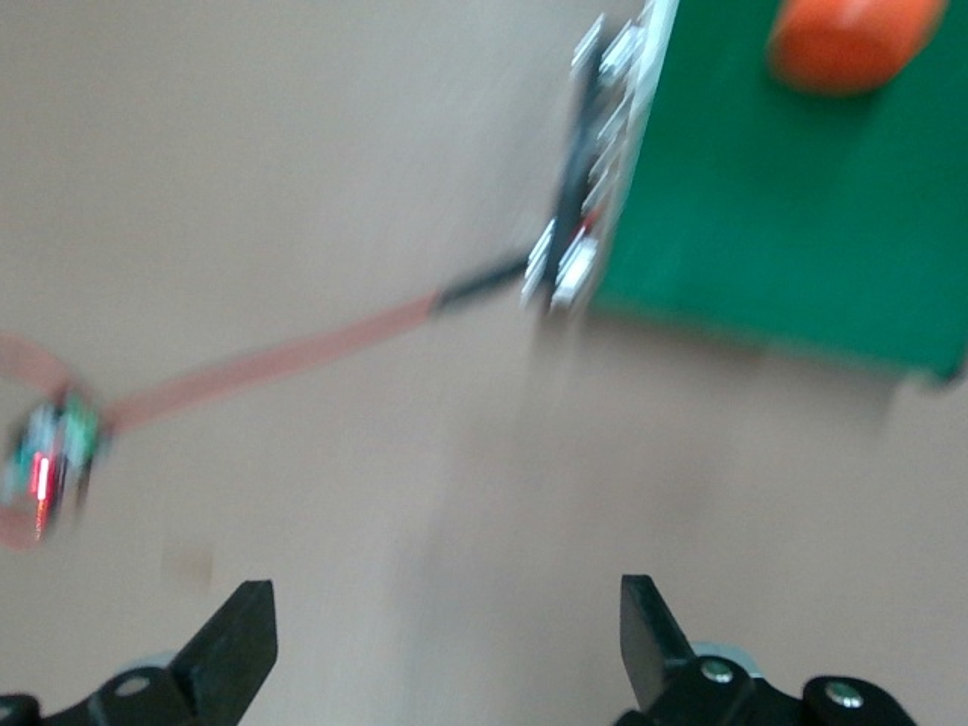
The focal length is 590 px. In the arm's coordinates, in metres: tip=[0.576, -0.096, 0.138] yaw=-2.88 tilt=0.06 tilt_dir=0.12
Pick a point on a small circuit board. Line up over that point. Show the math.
Small circuit board: pixel (53, 456)
Where the gripper would land: (486, 464)
Gap right in the image ≈ -0.234 m
Gap up in the image ≈ 0.009 m
Image right, in the arm's axes = (cos(yaw), sin(yaw)) = (cos(-2.88), sin(-2.88)) = (-0.966, -0.259)
Image up, in the arm's axes = (-sin(yaw), cos(yaw)) = (0.259, -0.966)
Move = gap right · image right + gap up · image up = -0.234 · (-0.966, -0.259) + 0.009 · (0.259, -0.966) = (0.228, 0.052) m
Goal = tip + move = (0.576, -0.096) + (0.228, 0.052) = (0.804, -0.044) m
Length of the move = √(0.228² + 0.052²) = 0.234 m
Lined up before moving (within 0.02 m)? 0.234 ≥ 0.02, so no
